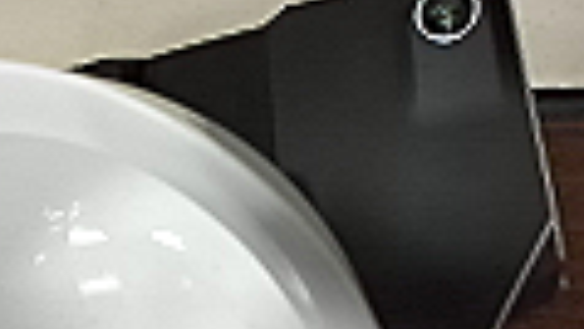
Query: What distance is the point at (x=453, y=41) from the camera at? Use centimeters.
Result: Around 40.5 cm.
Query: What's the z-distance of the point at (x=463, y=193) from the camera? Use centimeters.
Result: Around 38.0 cm.
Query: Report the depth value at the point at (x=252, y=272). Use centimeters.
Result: Around 14.9 cm.
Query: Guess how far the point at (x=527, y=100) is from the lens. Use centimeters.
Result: Around 38.1 cm.
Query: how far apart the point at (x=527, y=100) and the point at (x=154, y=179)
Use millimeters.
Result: Around 340 mm.
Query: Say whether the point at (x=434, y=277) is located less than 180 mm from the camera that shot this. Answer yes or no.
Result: No.
